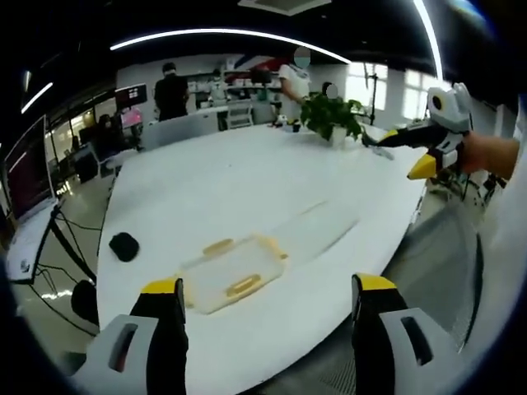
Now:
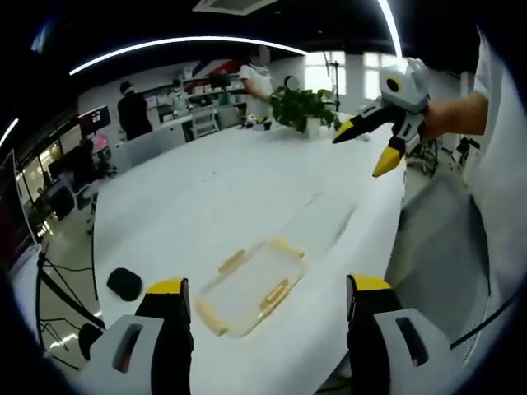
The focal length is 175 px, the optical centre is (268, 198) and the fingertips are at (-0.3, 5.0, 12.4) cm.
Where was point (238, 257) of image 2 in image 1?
[224, 245]
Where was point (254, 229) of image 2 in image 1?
[248, 223]
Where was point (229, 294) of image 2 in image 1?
[206, 275]
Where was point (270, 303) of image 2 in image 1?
[237, 292]
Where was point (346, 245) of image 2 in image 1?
[333, 258]
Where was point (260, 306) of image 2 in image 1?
[226, 292]
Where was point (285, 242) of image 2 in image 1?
[273, 241]
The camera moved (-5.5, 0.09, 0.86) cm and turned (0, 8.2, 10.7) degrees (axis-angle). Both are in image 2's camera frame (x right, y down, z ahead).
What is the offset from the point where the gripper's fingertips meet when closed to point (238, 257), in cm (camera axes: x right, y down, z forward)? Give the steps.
In image 1: (224, 245)
Lens distortion: small
Corrected for the turn = (224, 245) rotated by (0, -8.2, -10.7) degrees = (206, 257)
Disparity in x = 206 - 238 = -32 px
Pixels from centre = 206 - 268 = -62 px
Depth = (focal length * move right - pixels from centre * move ahead) / disparity = (175 * (-5.5) - (-62) * 0.86) / (-32) = (-962.5 - (-53.32)) / (-32) = -909.18 / (-32) = 28.4 cm
Right of the camera ~ -5.1 cm
Down from the camera ~ 10.2 cm
From the fingertips = (right, down, depth) - fingertips = (-5.1, 10.2, 28.4) - (-0.3, 5.0, 12.4) = (-4.8, 5.2, 16.0) cm
If I closed now, would that point be between the fingertips? no
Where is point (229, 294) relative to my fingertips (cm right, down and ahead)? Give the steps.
In image 1: (206, 275)
Lens distortion: significant, but it mostly cancels in the depth
Corrected for the turn = (206, 275) rotated by (0, -8.2, -10.7) degrees = (193, 293)
Disparity in x = 193 - 229 = -36 px
Pixels from centre = 193 - 268 = -75 px
Depth = (focal length * move right - pixels from centre * move ahead) / disparity = (175 * (-5.5) - (-75) * 0.86) / (-36) = (-962.5 - (-64.5)) / (-36) = -898 / (-36) = 24.9 cm
Right of the camera ~ -6.3 cm
Down from the camera ~ 15.6 cm
From the fingertips = (right, down, depth) - fingertips = (-6.3, 15.6, 24.9) - (-0.3, 5.0, 12.4) = (-6.0, 10.6, 12.5) cm
If I closed now, would that point be between the fingertips? no
